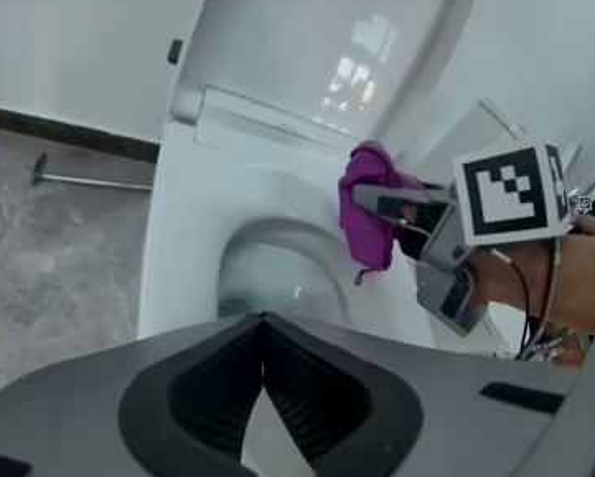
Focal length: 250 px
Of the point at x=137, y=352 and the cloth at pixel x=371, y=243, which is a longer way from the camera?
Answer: The cloth at pixel x=371, y=243.
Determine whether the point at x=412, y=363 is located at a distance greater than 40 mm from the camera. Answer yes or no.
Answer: Yes.
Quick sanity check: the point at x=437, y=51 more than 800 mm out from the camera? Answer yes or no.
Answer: No.
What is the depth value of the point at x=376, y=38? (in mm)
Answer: 321 mm.
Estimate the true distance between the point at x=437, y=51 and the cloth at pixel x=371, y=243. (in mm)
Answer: 371 mm.
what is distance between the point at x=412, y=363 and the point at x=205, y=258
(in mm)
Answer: 205 mm.
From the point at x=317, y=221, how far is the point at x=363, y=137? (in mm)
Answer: 225 mm.
